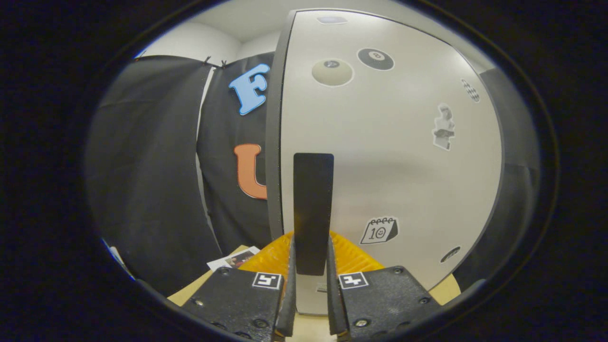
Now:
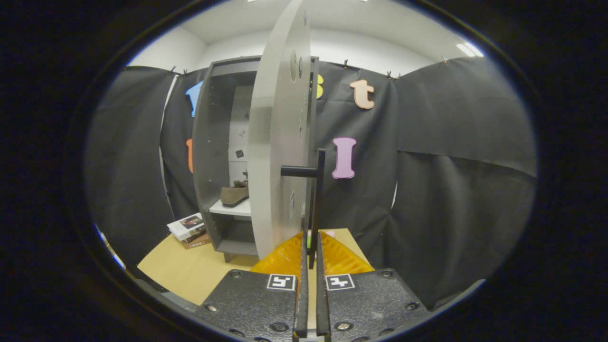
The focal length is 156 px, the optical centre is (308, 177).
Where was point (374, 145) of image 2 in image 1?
hidden
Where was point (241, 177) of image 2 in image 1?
hidden
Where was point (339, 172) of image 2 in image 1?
hidden
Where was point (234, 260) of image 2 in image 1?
hidden
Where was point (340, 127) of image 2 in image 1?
hidden
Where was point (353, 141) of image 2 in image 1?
hidden
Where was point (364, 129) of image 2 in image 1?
hidden
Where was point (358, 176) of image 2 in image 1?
hidden
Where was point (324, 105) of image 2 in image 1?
hidden
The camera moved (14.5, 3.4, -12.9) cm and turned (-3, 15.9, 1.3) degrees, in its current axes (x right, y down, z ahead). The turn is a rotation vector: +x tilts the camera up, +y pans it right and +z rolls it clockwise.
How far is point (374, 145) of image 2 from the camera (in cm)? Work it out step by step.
In image 1: hidden, so can't triangulate
Estimated depth ≈ 107.4 cm
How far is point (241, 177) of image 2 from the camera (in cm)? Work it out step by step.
In image 1: hidden, so can't triangulate
Estimated depth ≈ 74.5 cm
